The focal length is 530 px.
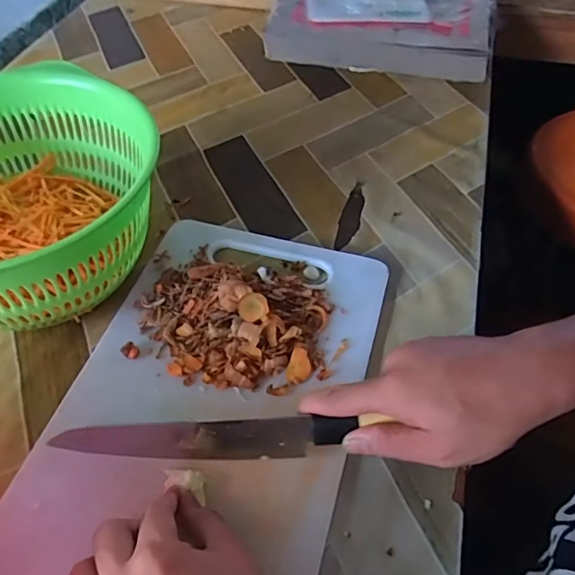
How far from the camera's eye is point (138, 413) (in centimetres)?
36.7

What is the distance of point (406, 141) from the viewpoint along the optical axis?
57.8 centimetres

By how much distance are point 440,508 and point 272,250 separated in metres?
0.244

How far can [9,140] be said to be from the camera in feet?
1.495

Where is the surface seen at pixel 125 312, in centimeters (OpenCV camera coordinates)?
(-13.0, 2.1, 41.8)

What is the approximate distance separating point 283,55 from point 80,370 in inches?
19.21

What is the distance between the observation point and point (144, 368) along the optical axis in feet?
1.269

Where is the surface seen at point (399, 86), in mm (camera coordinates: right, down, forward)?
(136, -247, 657)

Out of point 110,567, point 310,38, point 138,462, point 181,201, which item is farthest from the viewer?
point 310,38

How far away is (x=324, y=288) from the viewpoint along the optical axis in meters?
0.436

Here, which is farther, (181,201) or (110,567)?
(181,201)

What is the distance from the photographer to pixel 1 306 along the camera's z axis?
1.113 ft

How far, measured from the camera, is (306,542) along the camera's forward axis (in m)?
0.309

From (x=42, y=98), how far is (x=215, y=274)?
20.8 centimetres

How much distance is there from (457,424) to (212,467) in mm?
158

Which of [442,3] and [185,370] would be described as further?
[442,3]

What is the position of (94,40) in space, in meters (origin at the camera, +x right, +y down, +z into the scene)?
(-0.265, -0.337, 0.717)

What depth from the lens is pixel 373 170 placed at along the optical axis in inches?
21.58

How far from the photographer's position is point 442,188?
0.532 meters

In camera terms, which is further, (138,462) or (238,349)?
(238,349)

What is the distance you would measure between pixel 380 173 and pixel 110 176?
267 mm

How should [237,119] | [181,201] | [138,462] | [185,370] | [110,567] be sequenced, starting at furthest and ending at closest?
[237,119] → [181,201] → [185,370] → [138,462] → [110,567]

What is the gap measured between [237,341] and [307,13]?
1.663 ft
